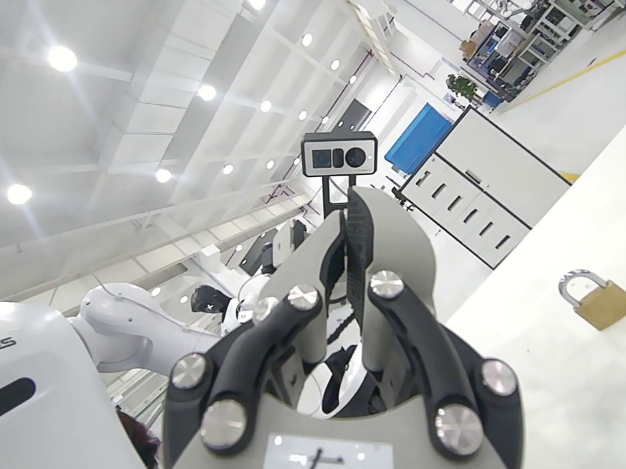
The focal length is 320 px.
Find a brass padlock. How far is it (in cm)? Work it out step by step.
Location: (605, 305)
Edge pixels: (581, 316), (607, 281)
Size in the image = sqrt((607 - 581)**2 + (316 - 281)**2) = 44 px
True size ~ 4.0 cm
Depth = focal length * true size / size in the image = 320 * 4.0 / 44 = 29.1 cm
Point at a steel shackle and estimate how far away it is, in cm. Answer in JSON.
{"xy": [567, 277], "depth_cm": 29.5}
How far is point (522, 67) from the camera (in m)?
5.118
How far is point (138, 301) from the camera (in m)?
0.527
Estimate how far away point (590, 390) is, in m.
0.262
